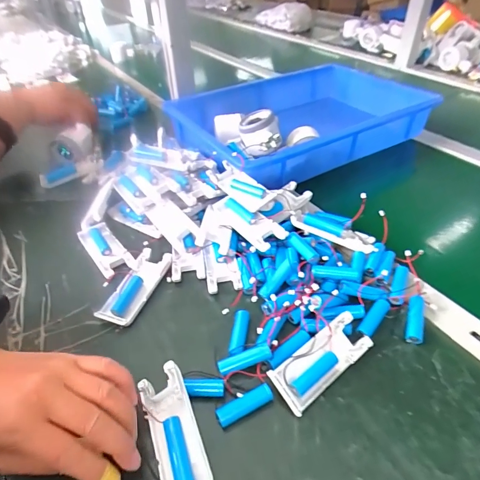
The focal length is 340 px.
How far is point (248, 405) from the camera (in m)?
0.294
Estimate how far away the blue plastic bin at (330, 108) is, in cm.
63.4
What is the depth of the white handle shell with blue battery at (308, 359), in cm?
32.1
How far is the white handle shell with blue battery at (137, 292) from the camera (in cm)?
40.2
